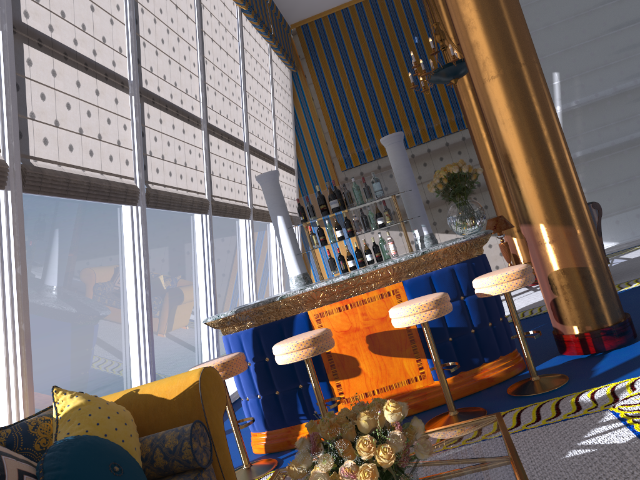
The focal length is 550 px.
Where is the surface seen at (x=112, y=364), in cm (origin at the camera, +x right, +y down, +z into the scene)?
(-937, 504, 2364)

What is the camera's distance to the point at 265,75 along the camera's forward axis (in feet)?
29.5

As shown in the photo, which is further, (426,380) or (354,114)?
(354,114)

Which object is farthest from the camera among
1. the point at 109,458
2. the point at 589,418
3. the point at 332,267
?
the point at 332,267

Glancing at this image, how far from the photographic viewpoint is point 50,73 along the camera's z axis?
12.3 ft

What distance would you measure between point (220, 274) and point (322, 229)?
78.8 feet

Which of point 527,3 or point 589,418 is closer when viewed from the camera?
point 589,418

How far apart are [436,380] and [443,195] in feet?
4.43

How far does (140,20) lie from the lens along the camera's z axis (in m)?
5.02

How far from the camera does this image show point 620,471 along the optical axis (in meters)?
2.21

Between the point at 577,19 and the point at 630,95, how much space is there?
1628 mm

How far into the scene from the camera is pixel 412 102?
1021 centimetres

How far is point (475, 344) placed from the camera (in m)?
3.94

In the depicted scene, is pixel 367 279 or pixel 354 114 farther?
pixel 354 114

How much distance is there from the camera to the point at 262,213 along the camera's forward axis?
823 centimetres

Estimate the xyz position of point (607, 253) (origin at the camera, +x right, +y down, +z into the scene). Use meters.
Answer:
(4.64, 0.13, 9.35)

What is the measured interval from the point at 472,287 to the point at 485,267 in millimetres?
204

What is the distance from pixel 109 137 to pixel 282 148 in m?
5.55

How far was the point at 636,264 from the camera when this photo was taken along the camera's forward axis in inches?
285

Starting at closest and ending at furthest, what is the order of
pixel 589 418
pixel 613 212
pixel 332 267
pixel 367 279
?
pixel 589 418
pixel 367 279
pixel 332 267
pixel 613 212

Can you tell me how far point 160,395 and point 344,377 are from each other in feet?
4.83

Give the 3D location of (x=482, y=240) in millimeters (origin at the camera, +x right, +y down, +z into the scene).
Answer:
(1105, -41, 4059)

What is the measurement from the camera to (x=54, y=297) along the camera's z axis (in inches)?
885
